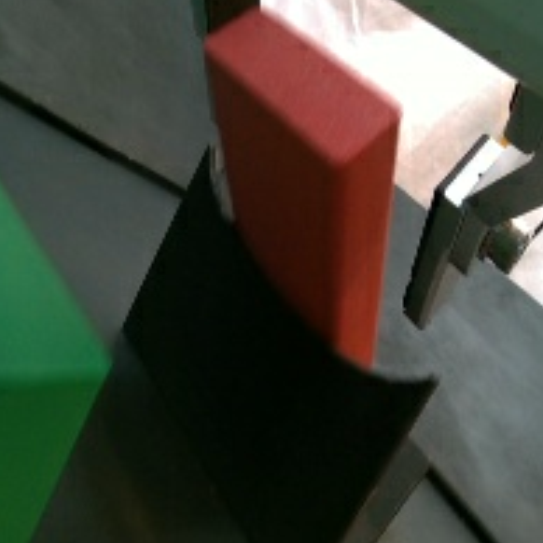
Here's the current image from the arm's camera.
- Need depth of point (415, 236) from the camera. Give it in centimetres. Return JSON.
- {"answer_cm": 47.6}
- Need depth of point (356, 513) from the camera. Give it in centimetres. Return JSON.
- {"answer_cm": 13.7}
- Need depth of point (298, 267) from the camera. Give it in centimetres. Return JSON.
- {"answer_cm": 14.4}
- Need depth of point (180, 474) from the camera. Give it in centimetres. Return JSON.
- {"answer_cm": 15.7}
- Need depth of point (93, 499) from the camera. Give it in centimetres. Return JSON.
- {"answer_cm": 12.6}
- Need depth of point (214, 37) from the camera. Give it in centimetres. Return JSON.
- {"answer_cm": 18.4}
